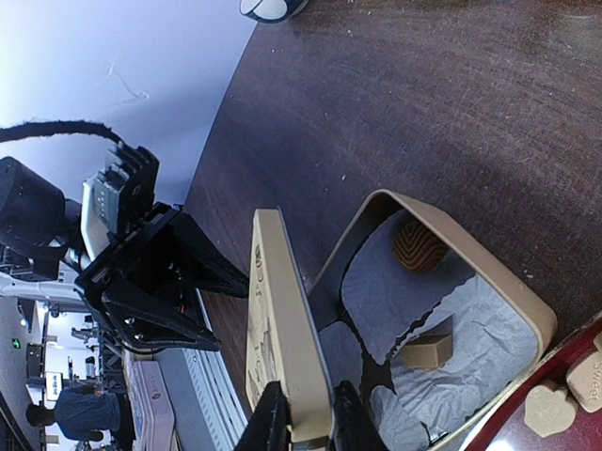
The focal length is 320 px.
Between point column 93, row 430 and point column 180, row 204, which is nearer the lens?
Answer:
point column 180, row 204
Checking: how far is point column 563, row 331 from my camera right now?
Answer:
11.4 cm
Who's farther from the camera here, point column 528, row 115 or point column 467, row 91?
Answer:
point column 467, row 91
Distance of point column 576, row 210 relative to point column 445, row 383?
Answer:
11.4 cm
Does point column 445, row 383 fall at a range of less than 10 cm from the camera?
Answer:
no
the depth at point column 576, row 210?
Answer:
11.8 cm
